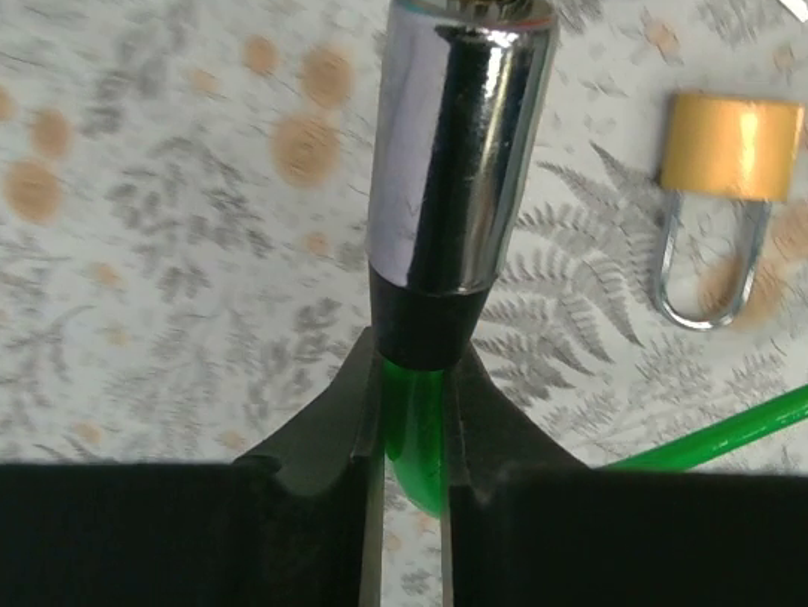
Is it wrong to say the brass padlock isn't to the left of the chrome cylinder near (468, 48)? no
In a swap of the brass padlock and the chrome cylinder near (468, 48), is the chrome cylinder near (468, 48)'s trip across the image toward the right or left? right
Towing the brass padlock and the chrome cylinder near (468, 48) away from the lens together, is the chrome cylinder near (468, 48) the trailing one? yes
